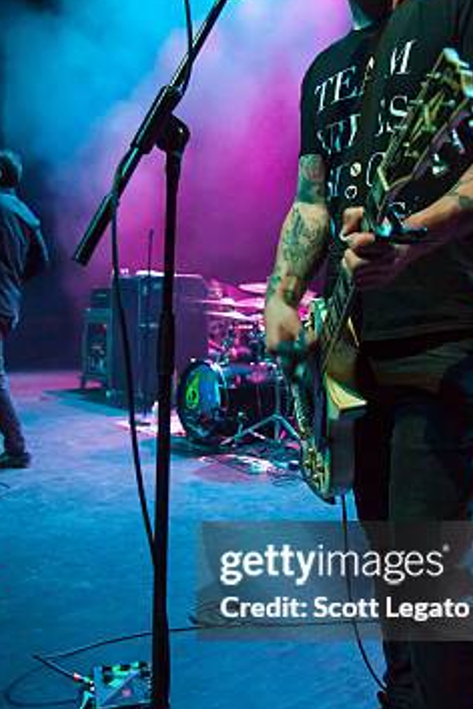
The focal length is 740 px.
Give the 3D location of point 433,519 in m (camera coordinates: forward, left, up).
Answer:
(1.43, -0.39, -0.33)

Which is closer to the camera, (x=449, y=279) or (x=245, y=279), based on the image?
(x=449, y=279)

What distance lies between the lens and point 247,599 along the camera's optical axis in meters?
3.08

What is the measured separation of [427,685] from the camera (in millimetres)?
1394

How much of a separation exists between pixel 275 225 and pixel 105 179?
327cm

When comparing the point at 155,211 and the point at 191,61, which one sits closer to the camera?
the point at 191,61

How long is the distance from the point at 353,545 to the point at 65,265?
11.8m

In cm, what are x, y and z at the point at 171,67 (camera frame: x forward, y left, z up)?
(1246, 105, 473)

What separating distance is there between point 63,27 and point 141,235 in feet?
11.5

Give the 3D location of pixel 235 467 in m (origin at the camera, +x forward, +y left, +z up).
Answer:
(5.55, 0.00, -0.85)

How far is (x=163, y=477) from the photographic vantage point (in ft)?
4.72

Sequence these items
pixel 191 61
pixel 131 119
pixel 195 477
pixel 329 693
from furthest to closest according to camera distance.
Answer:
pixel 131 119 → pixel 195 477 → pixel 329 693 → pixel 191 61

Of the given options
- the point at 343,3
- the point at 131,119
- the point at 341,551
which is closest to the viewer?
the point at 341,551

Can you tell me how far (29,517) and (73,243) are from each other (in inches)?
425

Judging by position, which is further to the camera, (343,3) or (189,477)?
(343,3)

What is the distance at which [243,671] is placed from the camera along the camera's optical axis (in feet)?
7.79

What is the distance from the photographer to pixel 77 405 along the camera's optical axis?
865 centimetres

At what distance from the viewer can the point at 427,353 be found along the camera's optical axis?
4.85ft

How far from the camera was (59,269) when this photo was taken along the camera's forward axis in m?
14.5

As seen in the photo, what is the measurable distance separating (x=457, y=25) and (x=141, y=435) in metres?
5.72

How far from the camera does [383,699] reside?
1.82 metres

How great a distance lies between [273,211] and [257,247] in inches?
26.8

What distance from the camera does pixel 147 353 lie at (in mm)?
8563
